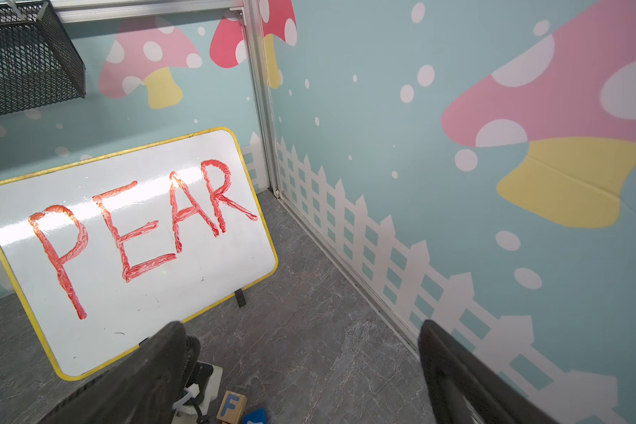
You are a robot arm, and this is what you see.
[request] What translation, sideways and vertical only, points the jaws at the block near (233,405) in cm? Just the number. Positive means right and up.
[reply] [-9.5, -28.5]
[request] Sideways distance, fingertips to the whiteboard near (155,284) in cm? Just the number. Positive means right.
[reply] -24.5
[request] distance camera the whiteboard near (155,284)
In cm, please. Just the number.
[reply] 39.3
